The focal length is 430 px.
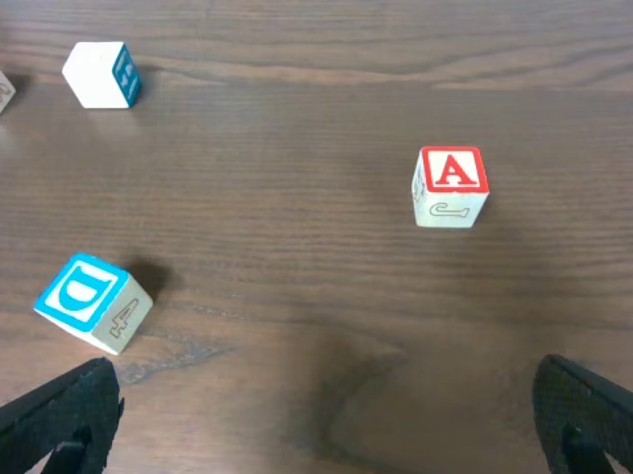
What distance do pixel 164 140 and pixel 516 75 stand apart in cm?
23.5

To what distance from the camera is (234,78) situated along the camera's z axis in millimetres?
291

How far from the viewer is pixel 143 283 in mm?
212

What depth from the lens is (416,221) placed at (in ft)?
0.744

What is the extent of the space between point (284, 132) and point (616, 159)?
19.7cm

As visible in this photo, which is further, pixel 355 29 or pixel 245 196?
pixel 355 29

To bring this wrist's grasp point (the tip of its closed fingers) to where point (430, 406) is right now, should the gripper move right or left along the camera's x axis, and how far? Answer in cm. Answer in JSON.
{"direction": "right", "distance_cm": 4.8}

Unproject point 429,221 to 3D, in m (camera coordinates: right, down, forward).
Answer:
(0.058, -0.008, 0.221)

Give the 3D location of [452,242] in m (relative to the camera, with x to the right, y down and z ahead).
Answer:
(0.070, 0.003, 0.220)

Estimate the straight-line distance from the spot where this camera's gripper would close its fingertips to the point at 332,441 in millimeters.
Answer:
92

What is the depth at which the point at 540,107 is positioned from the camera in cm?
27.0

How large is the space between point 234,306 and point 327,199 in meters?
0.077

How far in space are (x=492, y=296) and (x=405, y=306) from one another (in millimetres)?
42

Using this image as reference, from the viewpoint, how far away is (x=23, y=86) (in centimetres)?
29.2

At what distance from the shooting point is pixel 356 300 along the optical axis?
0.672ft

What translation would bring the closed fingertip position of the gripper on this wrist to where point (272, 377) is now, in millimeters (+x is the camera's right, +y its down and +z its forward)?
(-20, 27, 92)

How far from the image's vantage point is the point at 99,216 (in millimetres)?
234

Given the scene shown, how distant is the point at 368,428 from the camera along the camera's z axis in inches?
6.91

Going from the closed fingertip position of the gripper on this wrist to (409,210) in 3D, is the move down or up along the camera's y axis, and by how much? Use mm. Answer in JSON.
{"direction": "up", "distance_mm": 49}

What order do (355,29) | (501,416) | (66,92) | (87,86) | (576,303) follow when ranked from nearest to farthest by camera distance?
(501,416)
(576,303)
(87,86)
(66,92)
(355,29)

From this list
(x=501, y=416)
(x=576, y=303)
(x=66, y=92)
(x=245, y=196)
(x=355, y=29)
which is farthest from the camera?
(x=355, y=29)

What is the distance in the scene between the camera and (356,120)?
0.268 m

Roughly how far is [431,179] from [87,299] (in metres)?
0.161

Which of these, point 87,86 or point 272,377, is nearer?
point 272,377

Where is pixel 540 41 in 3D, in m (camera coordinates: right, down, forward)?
(0.161, -0.141, 0.304)

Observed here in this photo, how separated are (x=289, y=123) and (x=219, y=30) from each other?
0.114 metres
